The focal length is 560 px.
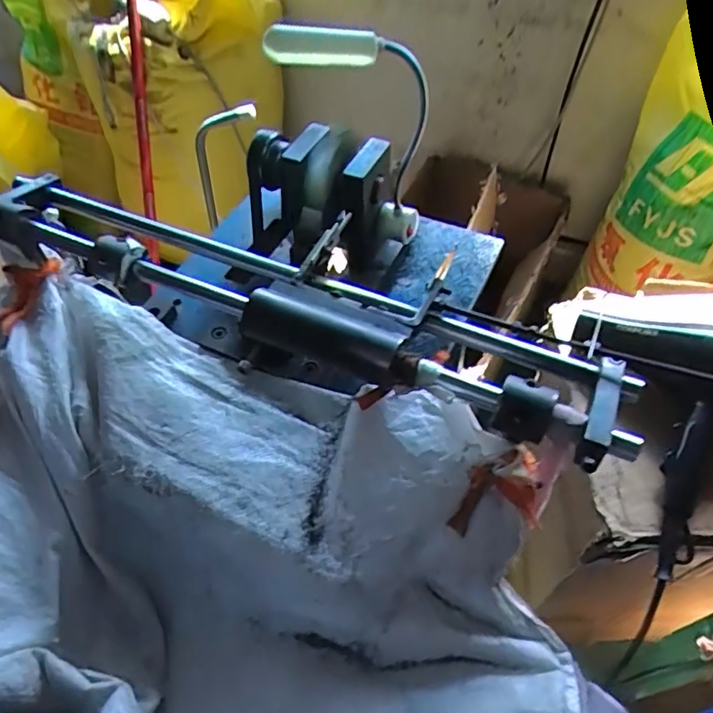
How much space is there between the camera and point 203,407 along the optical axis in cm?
49.7

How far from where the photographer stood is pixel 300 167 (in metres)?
0.542

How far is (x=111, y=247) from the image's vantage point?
46.9 centimetres

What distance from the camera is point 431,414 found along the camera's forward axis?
44.1cm

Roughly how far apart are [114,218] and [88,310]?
90 mm

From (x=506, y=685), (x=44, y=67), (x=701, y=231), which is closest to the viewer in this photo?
(x=506, y=685)

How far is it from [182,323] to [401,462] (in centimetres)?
30.0

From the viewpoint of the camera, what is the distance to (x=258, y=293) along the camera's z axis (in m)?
0.425

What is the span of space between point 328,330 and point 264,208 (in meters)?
0.285

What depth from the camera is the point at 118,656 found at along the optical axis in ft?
1.505

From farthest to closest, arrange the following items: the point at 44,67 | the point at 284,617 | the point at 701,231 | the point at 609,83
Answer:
the point at 44,67, the point at 609,83, the point at 701,231, the point at 284,617

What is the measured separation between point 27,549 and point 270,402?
8.86 inches

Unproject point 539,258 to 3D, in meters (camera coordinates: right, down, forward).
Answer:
(0.362, -0.194, 1.111)

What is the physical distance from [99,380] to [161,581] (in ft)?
0.593

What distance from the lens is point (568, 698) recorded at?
36.4cm

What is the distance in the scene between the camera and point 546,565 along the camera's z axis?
0.673 m

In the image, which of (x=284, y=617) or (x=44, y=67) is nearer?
(x=284, y=617)

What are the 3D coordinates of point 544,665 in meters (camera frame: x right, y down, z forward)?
(0.129, 0.212, 0.386)

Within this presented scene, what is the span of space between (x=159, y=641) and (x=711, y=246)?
903mm

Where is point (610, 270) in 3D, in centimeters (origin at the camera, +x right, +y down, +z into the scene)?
(45.7, -15.5, 101.1)

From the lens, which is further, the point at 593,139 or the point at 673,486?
the point at 593,139

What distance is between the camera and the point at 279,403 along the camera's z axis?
502 mm
